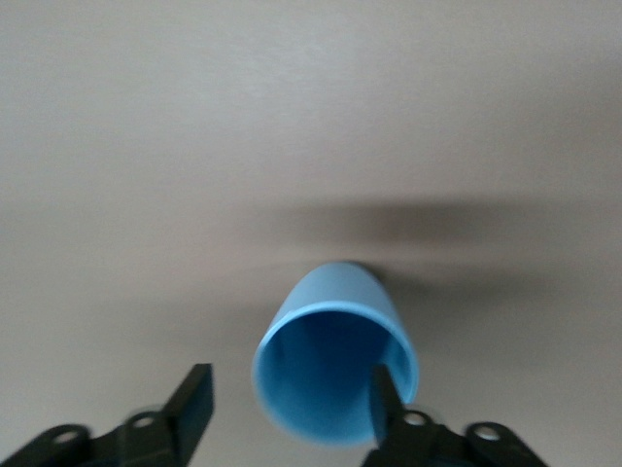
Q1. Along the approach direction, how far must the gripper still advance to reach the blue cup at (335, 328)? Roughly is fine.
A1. About 12 cm.

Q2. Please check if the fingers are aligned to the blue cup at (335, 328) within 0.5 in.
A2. No.

